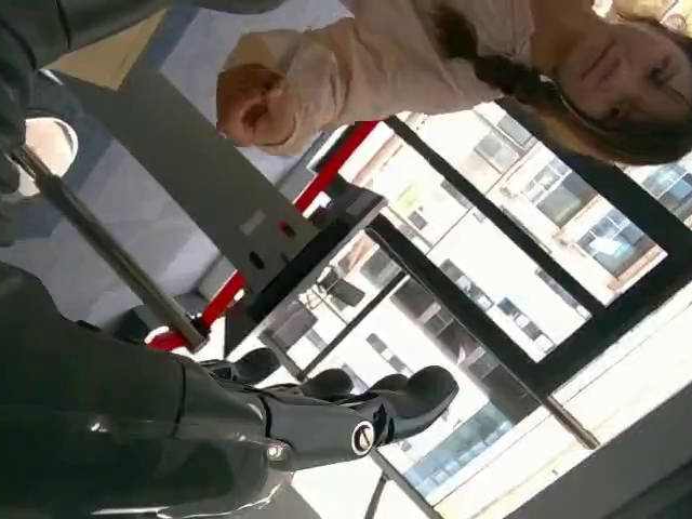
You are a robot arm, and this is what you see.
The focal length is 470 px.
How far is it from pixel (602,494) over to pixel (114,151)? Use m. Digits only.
3.2
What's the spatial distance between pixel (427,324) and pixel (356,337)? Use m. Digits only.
0.6
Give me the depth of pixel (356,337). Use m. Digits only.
3.7
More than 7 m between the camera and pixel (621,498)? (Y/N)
N
